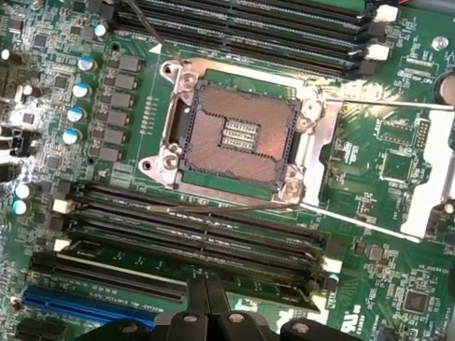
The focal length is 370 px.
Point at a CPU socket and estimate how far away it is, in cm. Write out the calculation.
Pixel: (260, 139)
Opposite edges: (166, 119), (319, 153)
Size in the image = sqrt((319 - 166)^2 + (153 - 119)^2) = 157 px
Physical size ≈ 8.6 cm
Depth = focal length * physical size / size in the image = 370 * 8.6 / 157 = 20.3 cm
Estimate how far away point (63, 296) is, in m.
0.211
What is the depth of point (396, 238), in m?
0.209
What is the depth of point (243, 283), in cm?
19.7
